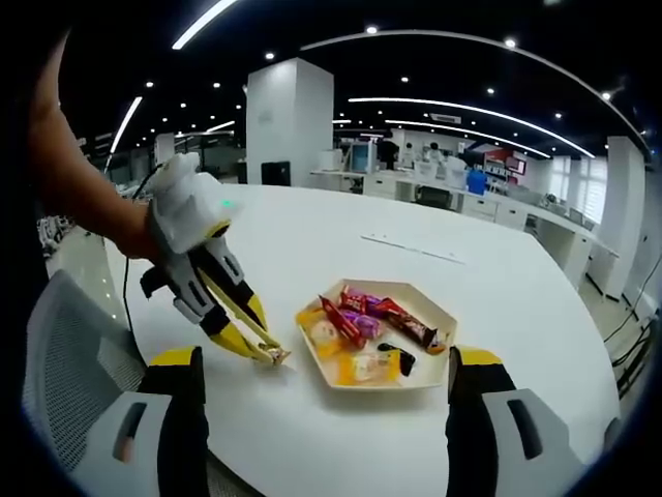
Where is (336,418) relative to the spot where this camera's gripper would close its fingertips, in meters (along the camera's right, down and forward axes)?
(-0.002, 0.111, 0.043)

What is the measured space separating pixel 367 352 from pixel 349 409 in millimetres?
81

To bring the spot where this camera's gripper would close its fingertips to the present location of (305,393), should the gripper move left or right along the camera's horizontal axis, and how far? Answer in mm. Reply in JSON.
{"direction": "left", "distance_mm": 35}

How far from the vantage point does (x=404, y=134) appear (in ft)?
17.448

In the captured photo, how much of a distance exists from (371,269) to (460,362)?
38.1 cm

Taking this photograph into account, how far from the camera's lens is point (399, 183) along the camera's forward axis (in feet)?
7.943

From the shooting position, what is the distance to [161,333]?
0.246 meters

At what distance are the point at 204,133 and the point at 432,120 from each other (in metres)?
6.356

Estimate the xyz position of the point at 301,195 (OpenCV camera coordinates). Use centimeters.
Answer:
(-14.3, -31.5, 118.1)

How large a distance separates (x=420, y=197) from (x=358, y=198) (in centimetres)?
235.0

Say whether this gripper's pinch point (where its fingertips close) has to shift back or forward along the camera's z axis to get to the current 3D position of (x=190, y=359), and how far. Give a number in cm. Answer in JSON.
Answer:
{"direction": "back", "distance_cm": 5.2}

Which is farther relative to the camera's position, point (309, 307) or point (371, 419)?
point (309, 307)

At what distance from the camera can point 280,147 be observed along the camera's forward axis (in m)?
2.717

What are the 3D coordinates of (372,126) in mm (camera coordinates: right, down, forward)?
(1273, -3491, 5292)

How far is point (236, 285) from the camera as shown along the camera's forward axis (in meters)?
0.224

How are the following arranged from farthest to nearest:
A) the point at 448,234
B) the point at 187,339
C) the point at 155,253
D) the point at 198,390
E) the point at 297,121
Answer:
the point at 297,121, the point at 448,234, the point at 187,339, the point at 155,253, the point at 198,390

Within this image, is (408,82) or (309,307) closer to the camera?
(309,307)

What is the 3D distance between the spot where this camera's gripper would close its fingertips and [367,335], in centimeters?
15.5

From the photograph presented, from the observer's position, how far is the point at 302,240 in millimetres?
584

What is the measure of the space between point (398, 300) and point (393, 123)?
6.214 m

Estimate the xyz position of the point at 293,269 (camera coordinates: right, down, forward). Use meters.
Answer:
(-0.070, 0.037, 0.445)

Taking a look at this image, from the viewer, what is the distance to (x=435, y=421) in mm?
154

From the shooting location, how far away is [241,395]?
188 millimetres

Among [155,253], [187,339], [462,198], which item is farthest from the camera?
[462,198]

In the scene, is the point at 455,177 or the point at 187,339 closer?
the point at 187,339

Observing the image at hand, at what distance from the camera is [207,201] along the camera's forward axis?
147 mm

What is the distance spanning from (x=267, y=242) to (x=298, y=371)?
398 mm
